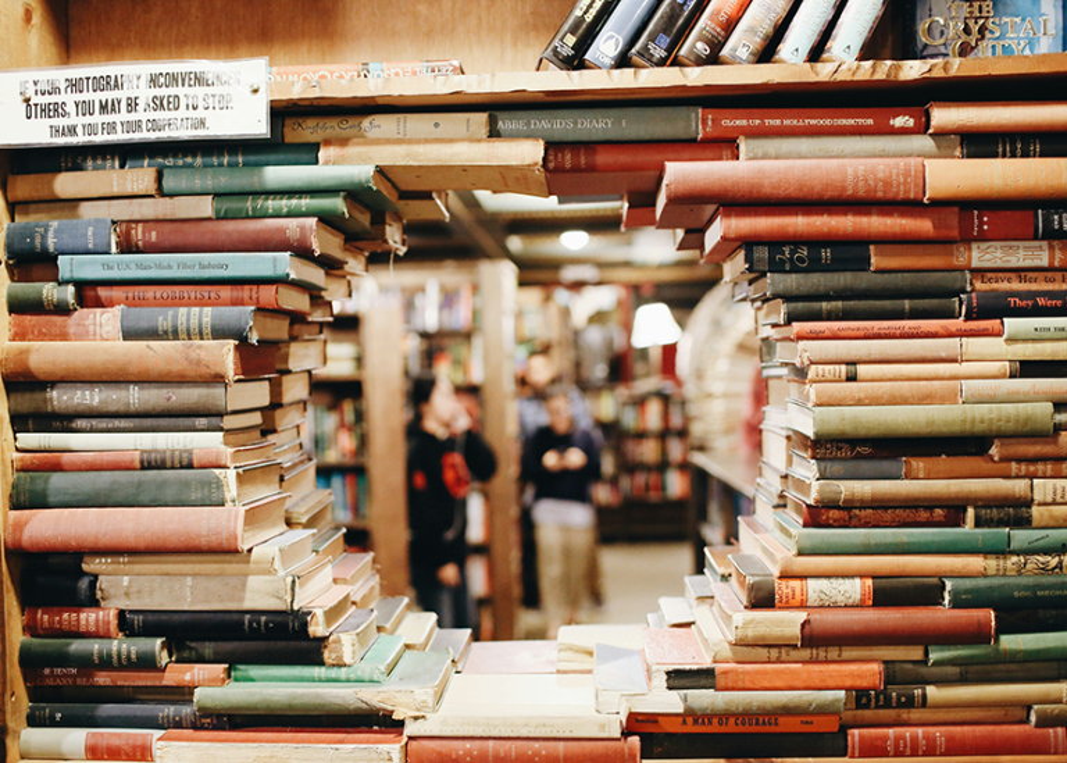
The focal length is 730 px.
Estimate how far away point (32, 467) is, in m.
1.737
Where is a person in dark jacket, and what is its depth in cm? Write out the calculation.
Position in the image: (441, 496)
Opposite edges: (441, 377), (443, 627)
Size in pixels = sqrt((443 - 441)**2 + (627 - 377)**2) = 250 px
True size ~ 148.1 cm
Distance = focal length * true size / size in pixels = 730 * 148.1 / 250 = 432.5 cm
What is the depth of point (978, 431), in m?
1.653
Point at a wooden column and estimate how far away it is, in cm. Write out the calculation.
Position in the image: (385, 444)
Opposite edges: (379, 307), (393, 594)
Size in pixels = sqrt((393 - 379)**2 + (594 - 307)**2) = 287 px
True size ~ 171.5 cm
Distance = focal length * true size / size in pixels = 730 * 171.5 / 287 = 436.2 cm
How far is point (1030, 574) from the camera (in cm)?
168.4
